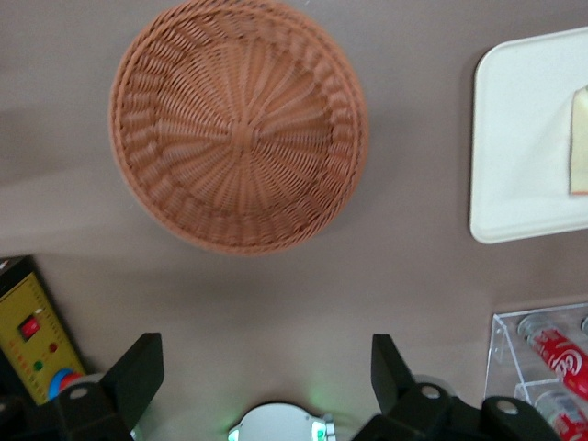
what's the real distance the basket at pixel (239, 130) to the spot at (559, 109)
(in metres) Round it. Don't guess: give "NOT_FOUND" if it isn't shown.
About 0.41 metres

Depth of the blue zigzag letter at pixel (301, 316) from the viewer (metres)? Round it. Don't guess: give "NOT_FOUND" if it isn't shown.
NOT_FOUND

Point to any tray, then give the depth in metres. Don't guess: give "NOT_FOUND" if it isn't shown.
(524, 137), 0.46 metres

